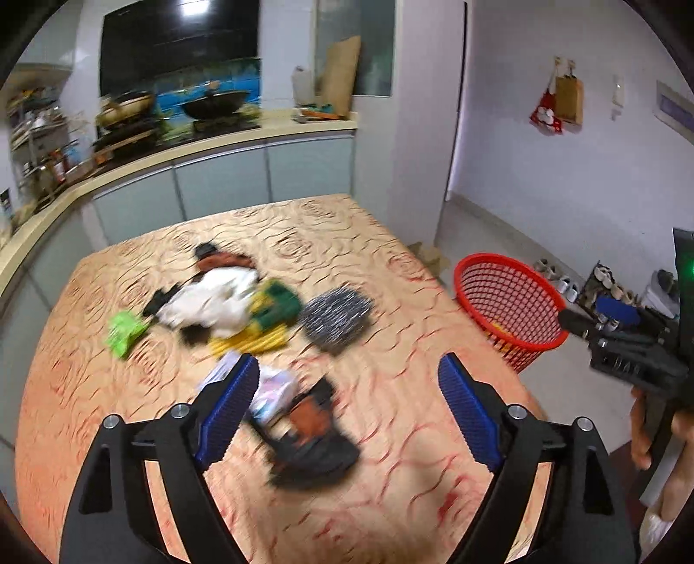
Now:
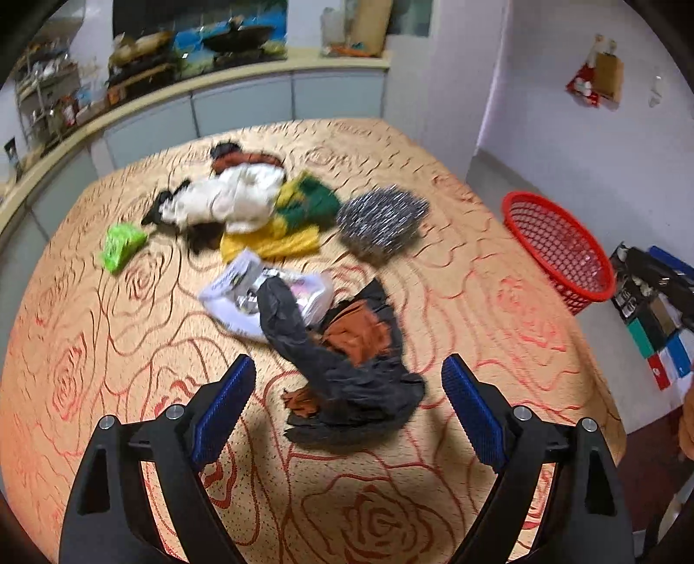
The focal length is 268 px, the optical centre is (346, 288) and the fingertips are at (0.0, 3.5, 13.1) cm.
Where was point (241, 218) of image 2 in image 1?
[225, 326]
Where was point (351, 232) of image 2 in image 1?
[311, 330]
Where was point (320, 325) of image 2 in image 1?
[288, 409]
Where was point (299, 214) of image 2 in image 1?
[270, 317]
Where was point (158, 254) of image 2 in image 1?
[160, 345]
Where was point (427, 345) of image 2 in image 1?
[373, 417]
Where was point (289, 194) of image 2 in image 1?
[261, 300]
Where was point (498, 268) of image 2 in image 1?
[441, 343]
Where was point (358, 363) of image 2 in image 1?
[307, 440]
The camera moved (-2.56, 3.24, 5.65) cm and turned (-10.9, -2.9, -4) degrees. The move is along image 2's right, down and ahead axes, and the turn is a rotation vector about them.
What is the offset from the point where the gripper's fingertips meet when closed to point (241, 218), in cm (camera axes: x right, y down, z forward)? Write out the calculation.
Match in image 1: (225, 326)
Lens distortion: too large to triangulate
Depth by eye: about 17.0 cm
Right of the camera: about -7.2 cm
Down from the camera: about -4.8 cm
From the fingertips = (right, down, depth) - fingertips = (-7.2, -4.8, 17.0) - (0.0, 3.5, 13.1) = (-7.2, -8.3, 3.9) cm
If I closed now, would that point be between the fingertips? no
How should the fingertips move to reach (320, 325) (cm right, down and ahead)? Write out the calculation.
Match in image 1: (288, 409)
Lens distortion: too large to triangulate
Depth by eye: about 15.5 cm
Right of the camera = (x - centre x) * depth / focal length = (320 - 346) * 15.5 / 268 = -1.5 cm
Down from the camera = (y - centre y) * depth / focal length = (325 - 288) * 15.5 / 268 = 2.1 cm
From the fingertips = (right, down, depth) - fingertips = (-1.5, 2.1, 15.5) - (0.0, 3.5, 13.1) = (-1.5, -1.4, 2.4) cm
If I closed now, would that point be between the fingertips? no
